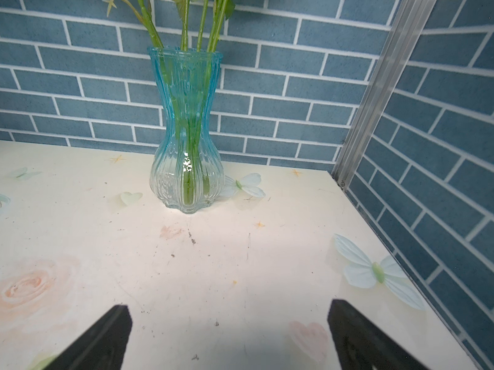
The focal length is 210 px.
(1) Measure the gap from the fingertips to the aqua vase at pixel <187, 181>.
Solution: My estimate: 8.2 inches.
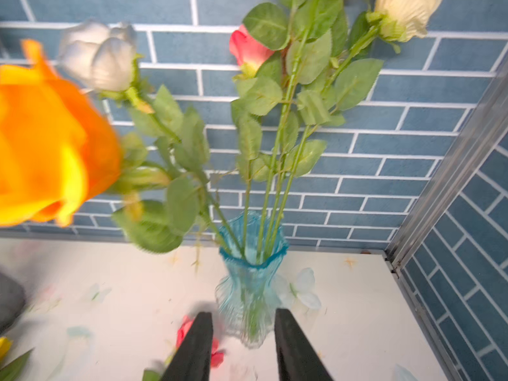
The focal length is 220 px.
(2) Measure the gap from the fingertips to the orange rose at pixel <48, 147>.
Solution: My estimate: 4.1 inches.
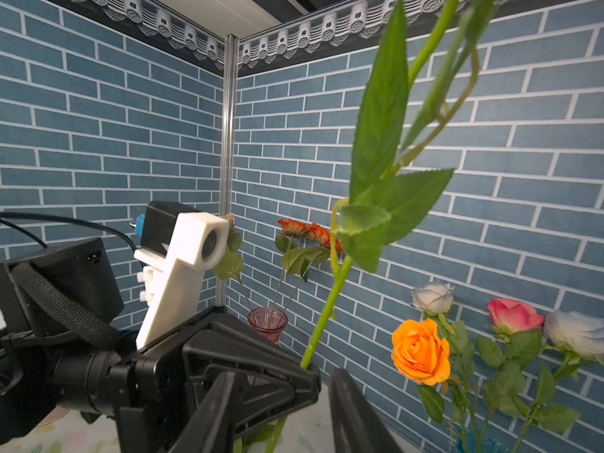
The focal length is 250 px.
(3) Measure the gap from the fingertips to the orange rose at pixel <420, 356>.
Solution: My estimate: 12.5 inches.
